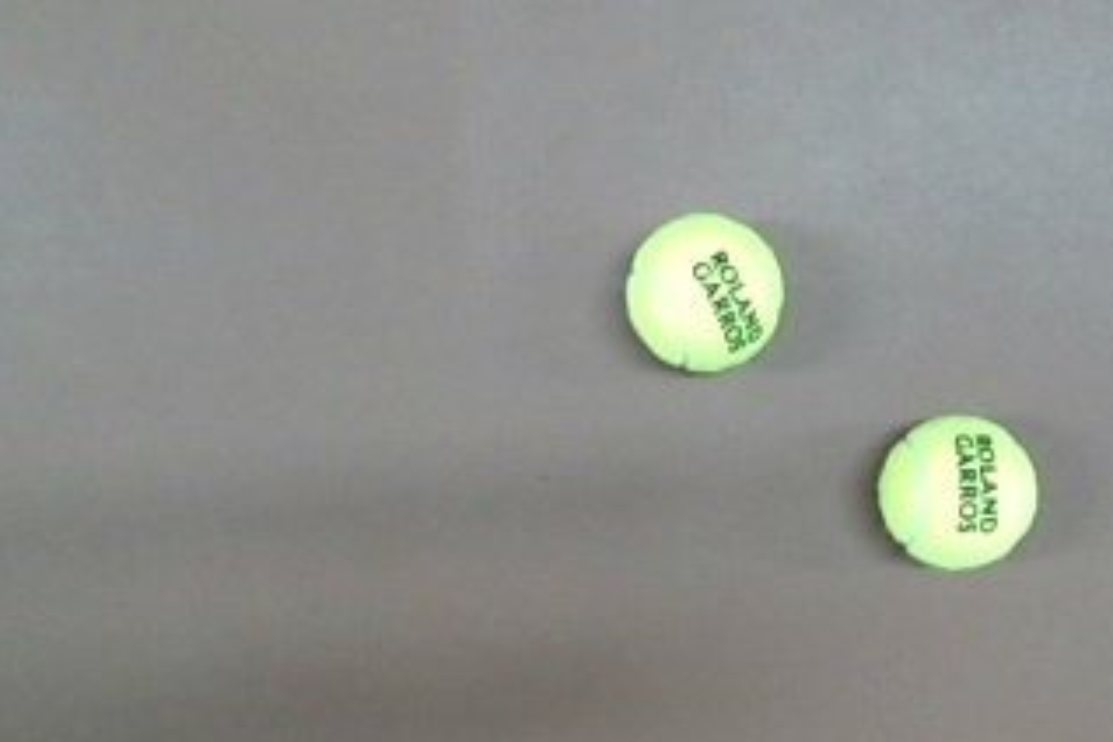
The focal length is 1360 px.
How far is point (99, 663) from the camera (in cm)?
66.5
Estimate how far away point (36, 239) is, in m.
0.632
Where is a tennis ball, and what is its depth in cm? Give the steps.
Pixel: (705, 292)
Edges: (705, 215), (705, 372)
Size in pixels = 372 - 215 = 157 px
True size ~ 6.7 cm
Depth = focal length * true size / size in pixels = 1360 * 6.7 / 157 = 58.0 cm
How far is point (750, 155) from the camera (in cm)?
61.9
